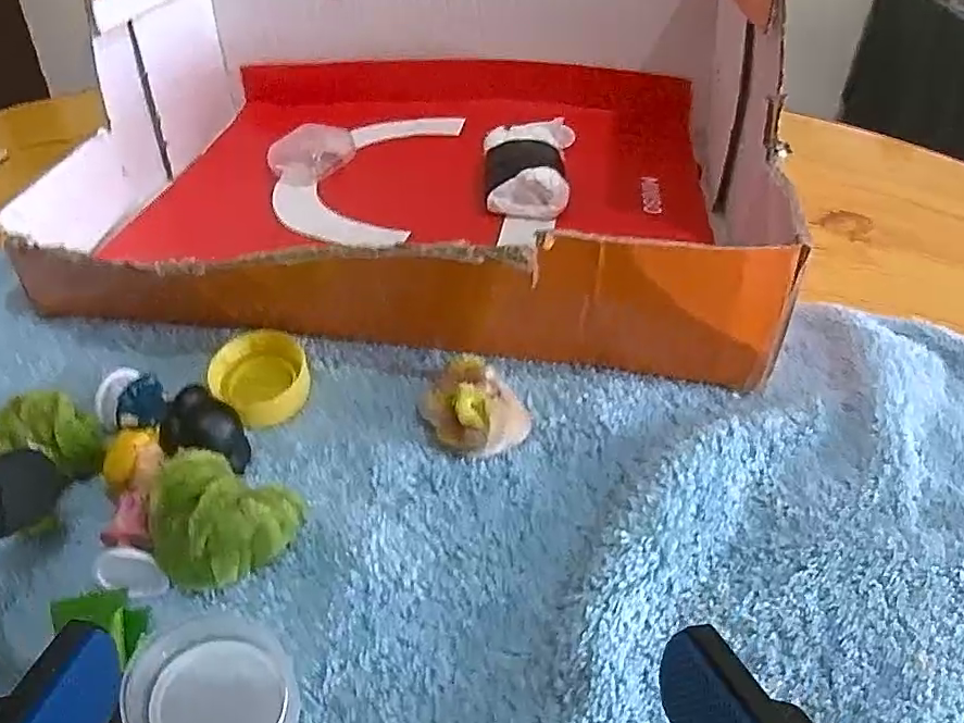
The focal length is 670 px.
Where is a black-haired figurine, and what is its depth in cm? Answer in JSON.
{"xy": [195, 420], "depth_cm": 17.9}
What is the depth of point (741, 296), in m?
0.157
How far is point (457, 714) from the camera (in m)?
0.137
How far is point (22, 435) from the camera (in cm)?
17.4
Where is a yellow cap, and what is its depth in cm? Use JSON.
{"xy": [261, 376], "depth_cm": 20.6}
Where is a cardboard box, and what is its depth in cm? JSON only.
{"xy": [418, 42], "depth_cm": 31.8}
